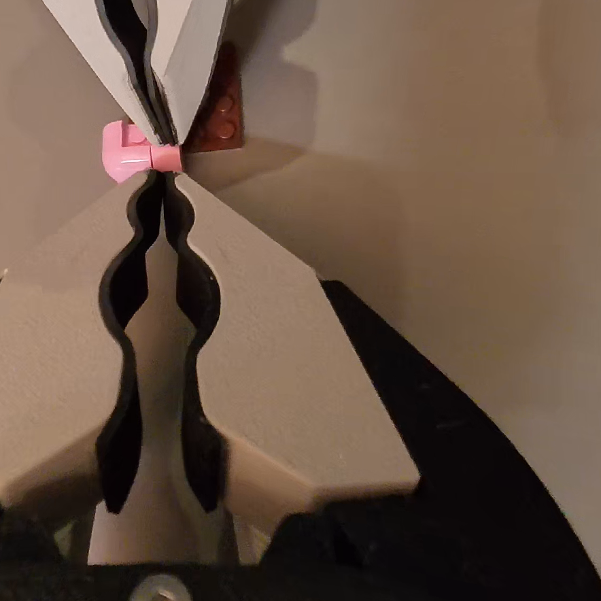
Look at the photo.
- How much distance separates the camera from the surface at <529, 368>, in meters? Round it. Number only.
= 0.15
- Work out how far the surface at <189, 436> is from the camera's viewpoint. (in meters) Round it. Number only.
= 0.08
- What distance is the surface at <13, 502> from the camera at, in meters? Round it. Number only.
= 0.06
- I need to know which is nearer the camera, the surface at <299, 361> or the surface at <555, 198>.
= surface at <299, 361>
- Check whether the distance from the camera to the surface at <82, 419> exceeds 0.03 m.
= Yes
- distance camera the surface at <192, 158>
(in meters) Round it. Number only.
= 0.15
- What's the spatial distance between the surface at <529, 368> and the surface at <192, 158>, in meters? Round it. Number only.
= 0.10
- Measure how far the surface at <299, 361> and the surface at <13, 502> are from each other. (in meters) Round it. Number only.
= 0.04
